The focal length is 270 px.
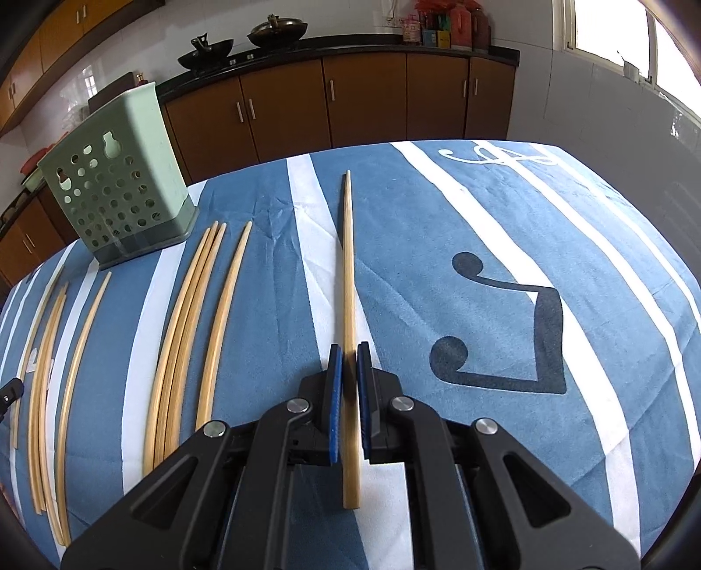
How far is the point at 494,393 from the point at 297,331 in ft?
0.352

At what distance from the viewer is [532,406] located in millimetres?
102

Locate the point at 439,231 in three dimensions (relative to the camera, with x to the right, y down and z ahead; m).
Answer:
(0.065, -0.039, 0.189)

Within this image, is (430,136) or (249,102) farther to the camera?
(430,136)

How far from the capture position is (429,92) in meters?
1.101

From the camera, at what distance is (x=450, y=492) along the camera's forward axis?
0.041m

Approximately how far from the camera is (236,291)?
0.163 m

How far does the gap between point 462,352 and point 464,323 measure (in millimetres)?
18

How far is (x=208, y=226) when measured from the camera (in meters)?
0.215

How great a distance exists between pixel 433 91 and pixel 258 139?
923 mm

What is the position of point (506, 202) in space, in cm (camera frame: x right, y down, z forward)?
(14.5, -7.6, 21.4)

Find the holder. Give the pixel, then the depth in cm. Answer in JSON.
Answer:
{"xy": [131, 179], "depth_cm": 14.9}

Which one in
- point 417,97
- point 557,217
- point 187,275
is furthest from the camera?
point 417,97

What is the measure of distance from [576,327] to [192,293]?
0.252 metres

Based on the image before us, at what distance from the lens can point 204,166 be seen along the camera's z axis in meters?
1.122

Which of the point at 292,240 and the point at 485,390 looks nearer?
the point at 485,390

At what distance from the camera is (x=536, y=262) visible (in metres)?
0.164

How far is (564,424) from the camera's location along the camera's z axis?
0.091m
